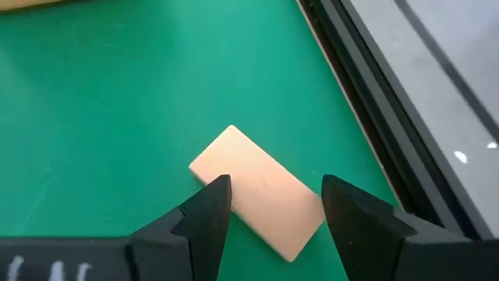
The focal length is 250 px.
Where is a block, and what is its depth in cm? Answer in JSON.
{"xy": [276, 204], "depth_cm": 10.9}
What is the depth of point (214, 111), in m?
0.137
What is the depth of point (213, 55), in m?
0.150
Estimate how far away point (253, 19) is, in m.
0.161
